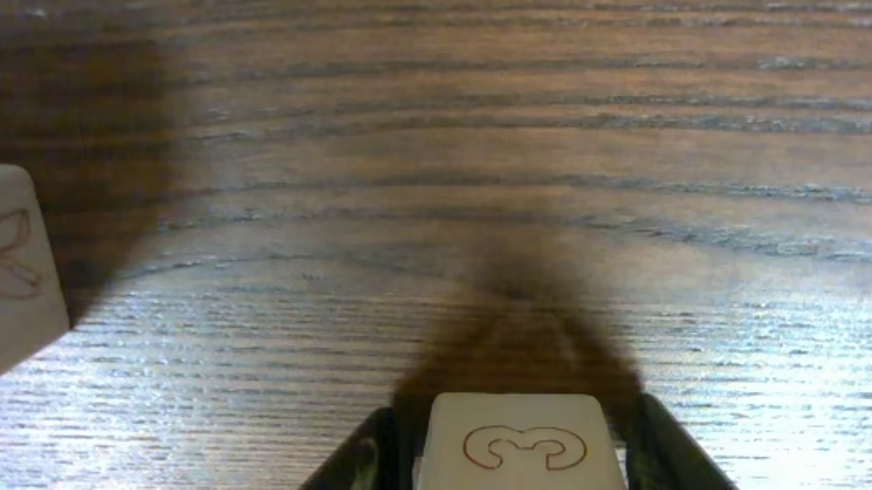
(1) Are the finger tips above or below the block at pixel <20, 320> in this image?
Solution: below
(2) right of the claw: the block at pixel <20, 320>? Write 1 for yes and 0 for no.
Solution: 0
